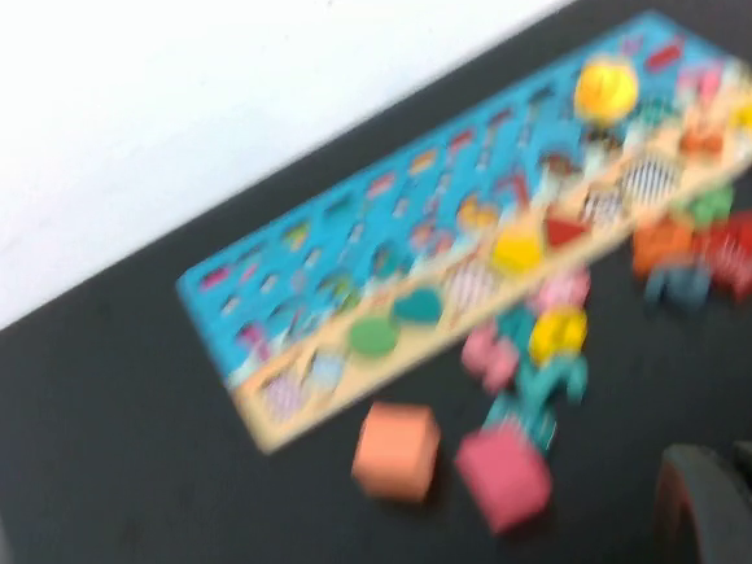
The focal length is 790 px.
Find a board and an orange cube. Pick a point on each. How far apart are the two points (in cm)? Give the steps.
Board: pixel (275, 304), depth ≈ 57.1 cm
Orange cube: pixel (393, 466), depth ≈ 43.5 cm
Gap in the image plane ≈ 12.6 cm
Depth gap = 57.1 - 43.5 = 13.6 cm
Straight-line distance = √(gap in the image plane² + depth gap²) = √(12.6² + 13.6²) = 18.5 cm
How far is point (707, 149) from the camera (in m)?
0.572
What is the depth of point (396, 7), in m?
0.647
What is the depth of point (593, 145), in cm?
59.9
